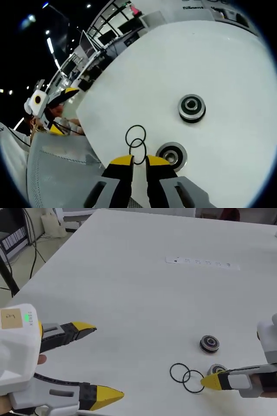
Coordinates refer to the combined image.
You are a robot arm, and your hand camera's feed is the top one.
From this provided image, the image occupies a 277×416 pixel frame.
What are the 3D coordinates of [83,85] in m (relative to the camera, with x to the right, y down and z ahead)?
(-2.389, -1.107, 3.281)

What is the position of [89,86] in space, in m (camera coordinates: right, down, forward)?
(-2.168, -1.061, 3.428)

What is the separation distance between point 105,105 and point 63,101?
0.147 metres

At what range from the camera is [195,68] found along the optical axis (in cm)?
16.3

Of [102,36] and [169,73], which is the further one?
[102,36]

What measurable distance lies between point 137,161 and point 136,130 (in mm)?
56

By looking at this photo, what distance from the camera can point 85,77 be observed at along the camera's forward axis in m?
3.461

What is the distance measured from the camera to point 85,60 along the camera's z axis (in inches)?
135.21

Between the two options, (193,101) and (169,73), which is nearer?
(193,101)

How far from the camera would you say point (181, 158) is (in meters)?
0.089

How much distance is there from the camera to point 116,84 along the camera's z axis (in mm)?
308

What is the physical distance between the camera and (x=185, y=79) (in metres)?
0.166

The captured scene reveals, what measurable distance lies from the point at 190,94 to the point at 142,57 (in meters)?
0.286

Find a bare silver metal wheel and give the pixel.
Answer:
[172,155]

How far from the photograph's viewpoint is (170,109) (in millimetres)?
154

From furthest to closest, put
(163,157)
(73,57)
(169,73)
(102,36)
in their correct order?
(73,57), (102,36), (169,73), (163,157)

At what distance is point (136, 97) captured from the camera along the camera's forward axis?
0.213 metres

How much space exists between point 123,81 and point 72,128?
60.8cm
